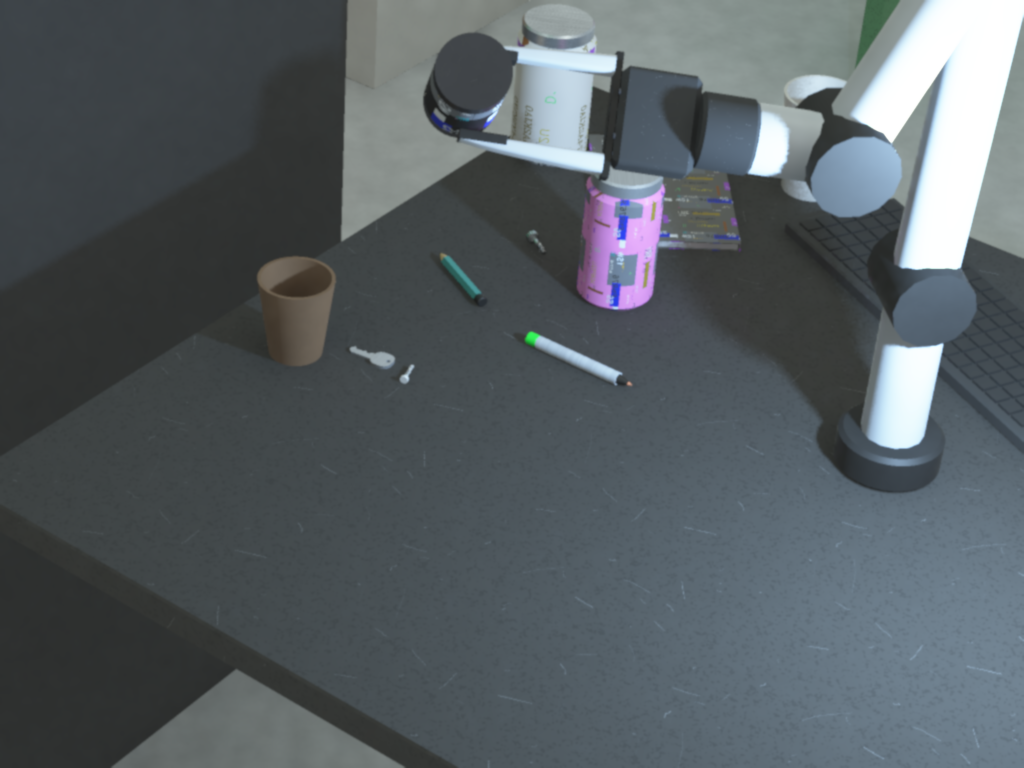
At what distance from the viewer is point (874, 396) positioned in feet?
6.47

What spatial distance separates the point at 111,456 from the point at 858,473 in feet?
2.06

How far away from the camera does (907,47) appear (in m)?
1.73

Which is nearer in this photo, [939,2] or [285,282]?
[939,2]

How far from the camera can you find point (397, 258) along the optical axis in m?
2.24

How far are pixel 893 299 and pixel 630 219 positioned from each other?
0.32 metres

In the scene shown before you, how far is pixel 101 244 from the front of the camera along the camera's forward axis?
2.52m

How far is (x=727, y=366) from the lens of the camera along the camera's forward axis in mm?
2128

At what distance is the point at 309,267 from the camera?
6.845ft

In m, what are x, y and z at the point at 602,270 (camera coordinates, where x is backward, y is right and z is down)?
(-2.161, 0.083, -0.104)

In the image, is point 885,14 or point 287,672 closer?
point 287,672

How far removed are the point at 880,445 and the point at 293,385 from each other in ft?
1.67

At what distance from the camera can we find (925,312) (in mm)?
1890

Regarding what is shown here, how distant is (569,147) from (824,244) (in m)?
0.29

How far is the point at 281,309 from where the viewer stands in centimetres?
204.2

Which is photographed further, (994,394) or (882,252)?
(994,394)

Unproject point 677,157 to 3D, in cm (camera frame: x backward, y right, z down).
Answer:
(-175.0, 12.3, -16.8)
